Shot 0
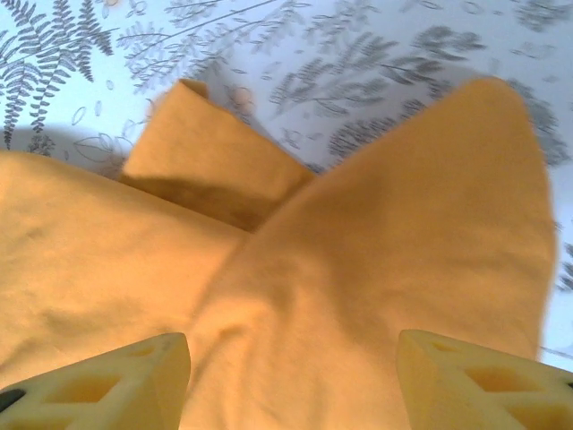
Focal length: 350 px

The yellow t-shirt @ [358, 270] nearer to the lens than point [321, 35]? Yes.
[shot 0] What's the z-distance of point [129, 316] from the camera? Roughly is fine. Point [129, 316] sits about 173 millimeters away.
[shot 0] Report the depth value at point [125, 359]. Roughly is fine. I'd estimate 75 millimeters.
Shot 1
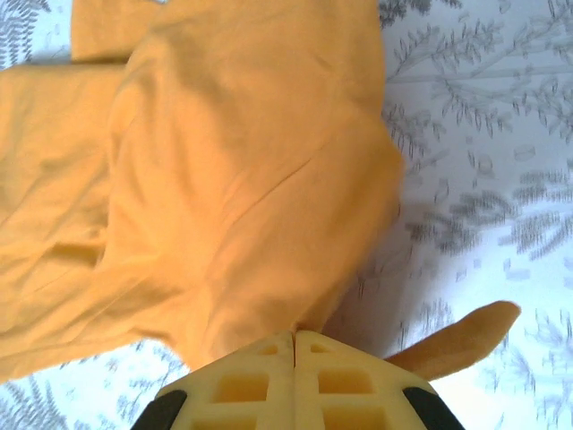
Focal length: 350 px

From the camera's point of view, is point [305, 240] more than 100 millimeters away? Yes.
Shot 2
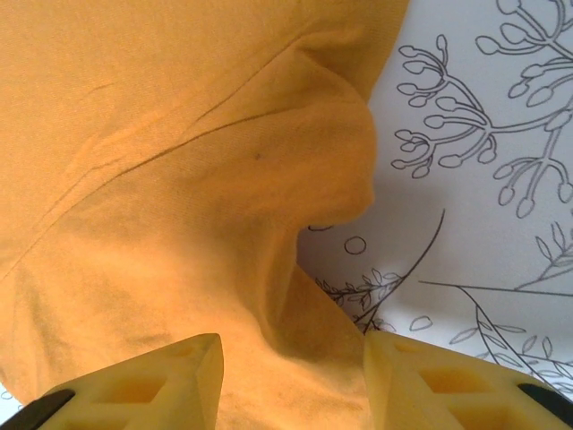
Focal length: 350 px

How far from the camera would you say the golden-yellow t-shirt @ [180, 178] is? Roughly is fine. About 116 millimeters.
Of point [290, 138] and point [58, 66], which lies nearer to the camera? Point [290, 138], it seems.
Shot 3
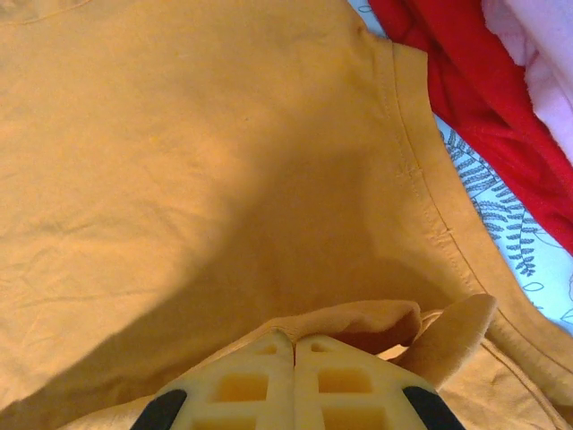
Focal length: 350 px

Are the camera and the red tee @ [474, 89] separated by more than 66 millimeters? Yes.
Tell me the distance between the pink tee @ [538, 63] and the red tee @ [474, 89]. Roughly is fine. Estimated: 27 millimeters.
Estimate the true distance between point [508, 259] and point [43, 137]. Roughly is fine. I'd say 295 millimeters.
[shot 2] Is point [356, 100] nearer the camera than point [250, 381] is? Yes.
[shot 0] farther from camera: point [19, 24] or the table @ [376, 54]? That would be point [19, 24].
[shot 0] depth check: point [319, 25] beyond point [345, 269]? Yes.
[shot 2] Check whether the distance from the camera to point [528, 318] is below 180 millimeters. Yes.
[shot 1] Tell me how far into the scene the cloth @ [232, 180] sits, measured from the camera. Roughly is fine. I'd estimate 176 millimeters.
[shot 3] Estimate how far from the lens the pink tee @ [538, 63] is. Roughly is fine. Looks like 131 millimeters.
